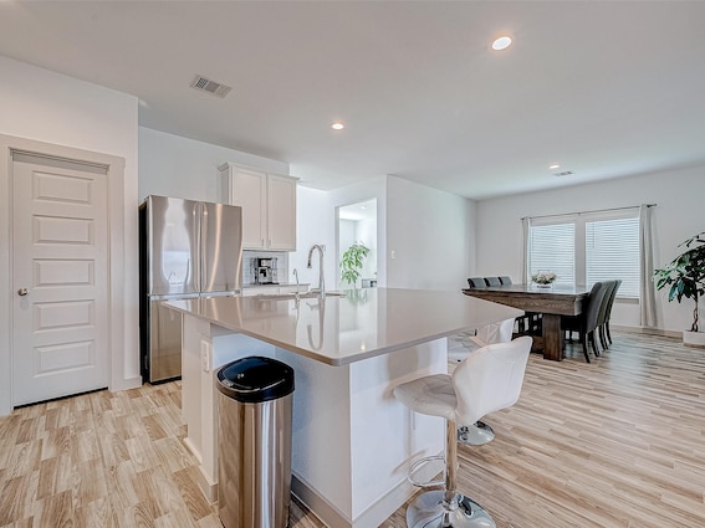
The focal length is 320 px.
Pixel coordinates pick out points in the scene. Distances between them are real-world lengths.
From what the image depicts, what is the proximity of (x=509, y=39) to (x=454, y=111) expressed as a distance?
42.4 inches

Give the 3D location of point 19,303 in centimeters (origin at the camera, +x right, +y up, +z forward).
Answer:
(-272, -33, 268)

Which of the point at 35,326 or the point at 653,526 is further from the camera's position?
the point at 35,326

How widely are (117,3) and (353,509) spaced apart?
3.02 metres

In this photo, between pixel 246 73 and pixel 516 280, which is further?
pixel 516 280

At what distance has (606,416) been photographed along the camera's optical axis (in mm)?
2473

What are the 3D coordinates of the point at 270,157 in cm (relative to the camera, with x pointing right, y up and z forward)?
(-117, 153, 464)

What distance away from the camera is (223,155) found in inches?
168

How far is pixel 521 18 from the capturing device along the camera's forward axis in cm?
202

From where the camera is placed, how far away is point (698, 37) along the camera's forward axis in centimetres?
218

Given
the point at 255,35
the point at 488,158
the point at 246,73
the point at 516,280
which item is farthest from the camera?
the point at 516,280

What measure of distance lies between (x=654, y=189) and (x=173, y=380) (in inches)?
302

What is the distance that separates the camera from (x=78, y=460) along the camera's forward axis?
194 cm

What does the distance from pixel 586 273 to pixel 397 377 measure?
6319mm

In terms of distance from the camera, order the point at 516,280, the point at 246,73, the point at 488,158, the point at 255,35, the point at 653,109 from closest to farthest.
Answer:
1. the point at 255,35
2. the point at 246,73
3. the point at 653,109
4. the point at 488,158
5. the point at 516,280

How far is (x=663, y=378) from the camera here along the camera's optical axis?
328 cm

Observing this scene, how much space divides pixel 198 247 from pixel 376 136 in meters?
2.41

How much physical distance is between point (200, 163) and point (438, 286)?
4.85 meters

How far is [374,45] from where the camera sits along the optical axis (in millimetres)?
2297

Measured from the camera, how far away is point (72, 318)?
9.45ft

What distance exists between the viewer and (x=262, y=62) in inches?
98.5

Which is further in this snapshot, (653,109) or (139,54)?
(653,109)

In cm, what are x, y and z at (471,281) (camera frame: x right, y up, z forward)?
(182, -27, 487)
